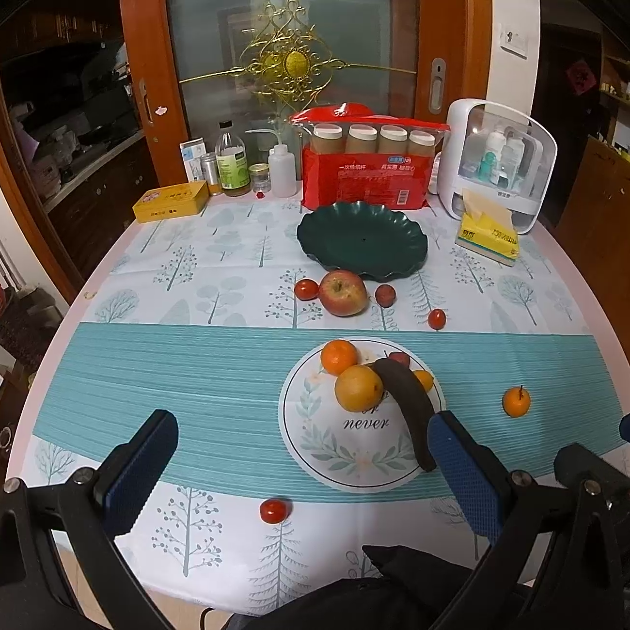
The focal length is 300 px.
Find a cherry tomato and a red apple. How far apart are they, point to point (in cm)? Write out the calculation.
Cherry tomato: pixel (307, 290), depth ≈ 44.1 cm
Red apple: pixel (342, 290), depth ≈ 39.7 cm
Offset in the image plane ≈ 4.7 cm
Depth offset = 44.1 - 39.7 = 4.4 cm
Distance = √(offset in the image plane² + depth offset²) = √(4.7² + 4.4²) = 6.4 cm
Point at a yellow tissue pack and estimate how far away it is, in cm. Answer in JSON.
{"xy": [488, 232], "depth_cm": 48.6}
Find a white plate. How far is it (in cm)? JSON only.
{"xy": [361, 453], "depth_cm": 30.9}
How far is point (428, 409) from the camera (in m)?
0.292
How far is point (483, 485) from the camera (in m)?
0.066
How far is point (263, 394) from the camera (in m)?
0.362
